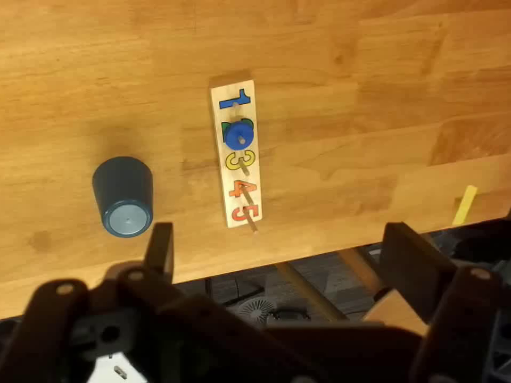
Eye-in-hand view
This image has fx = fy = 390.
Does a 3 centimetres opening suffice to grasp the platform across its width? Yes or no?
No
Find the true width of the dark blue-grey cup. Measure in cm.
~6.8 centimetres
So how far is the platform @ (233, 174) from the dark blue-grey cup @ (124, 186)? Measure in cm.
~15.5 centimetres
